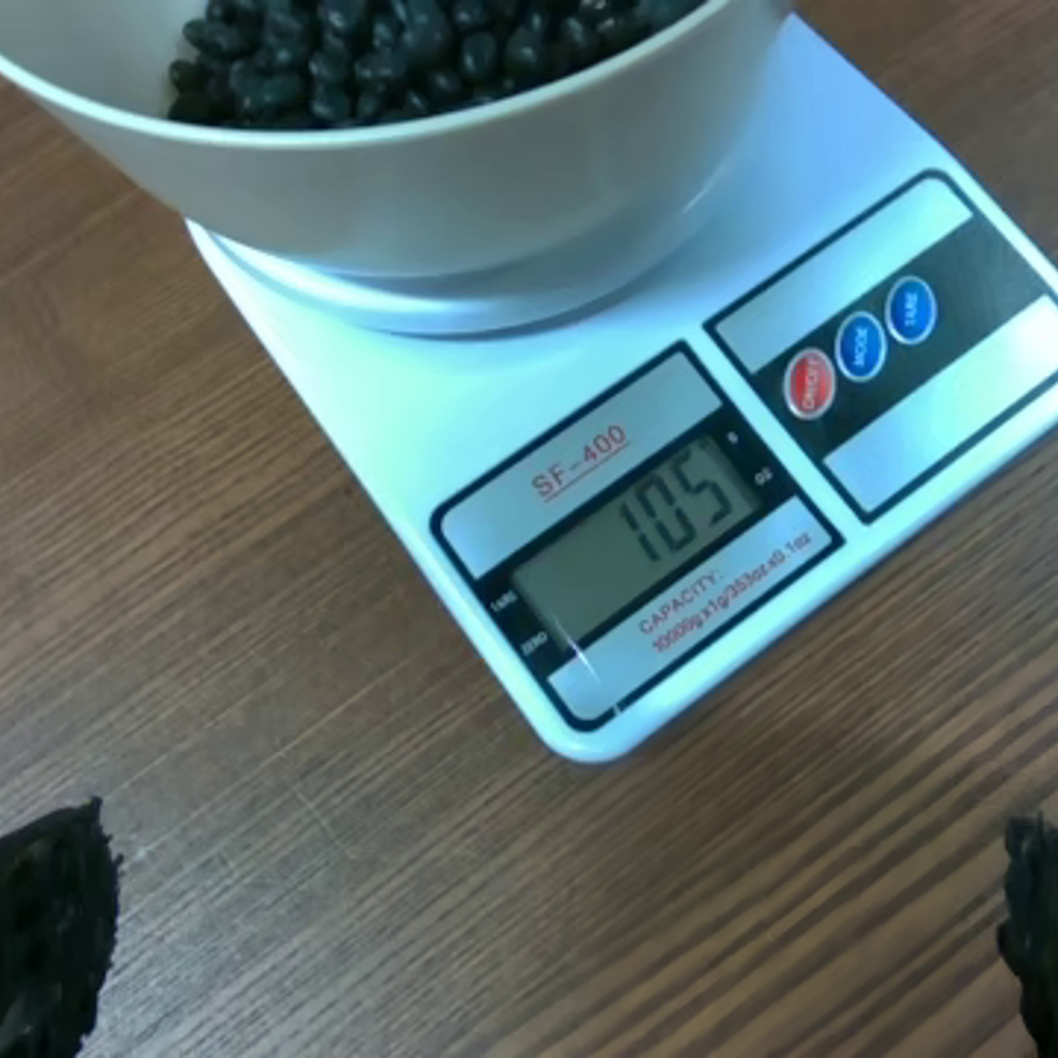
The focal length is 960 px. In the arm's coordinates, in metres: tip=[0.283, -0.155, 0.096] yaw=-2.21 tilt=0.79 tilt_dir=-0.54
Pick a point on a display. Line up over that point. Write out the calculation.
Display: at (680, 504)
Spot straight below the gripper: (626, 865)
Gap right in the picture ≈ 0.013 m
Gap up in the picture ≈ 0.072 m
Picture right, in the arm's axes = (cos(yaw), sin(yaw)) = (cos(-2.21), sin(-2.21)) = (-0.597, -0.803)
Picture up, in the arm's axes = (-sin(yaw), cos(yaw)) = (0.803, -0.597)
Move = gap right × picture right + gap up × picture up = 0.013 × (-0.597, -0.803) + 0.072 × (0.803, -0.597) = (0.050, -0.053) m
Target = tip + move = (0.283, -0.155) + (0.050, -0.053) = (0.333, -0.208) m
Distance to move = √(0.050² + (-0.053)²) = 0.073 m
Lined up to begin with (within 0.02 m)? 0.073 ≥ 0.02, so no
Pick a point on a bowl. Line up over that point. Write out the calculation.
Bowl: at (456, 192)
Spot straight below the gripper: (626, 865)
Gap right in the picture ≈ -0.021 m
Gap up in the picture ≈ 0.097 m
Picture right, in the arm's axes = (cos(yaw), sin(yaw)) = (cos(-2.21), sin(-2.21)) = (-0.597, -0.803)
Picture up, in the arm's axes = (-sin(yaw), cos(yaw)) = (0.803, -0.597)
Move = gap right × picture right + gap up × picture up = -0.021 × (-0.597, -0.803) + 0.097 × (0.803, -0.597) = (0.090, -0.041) m
Target = tip + move = (0.283, -0.155) + (0.090, -0.041) = (0.373, -0.196) m
Distance to move = √(0.090² + (-0.041)²) = 0.099 m
Lined up to begin with (within 0.02 m)? 0.099 ≥ 0.02, so no
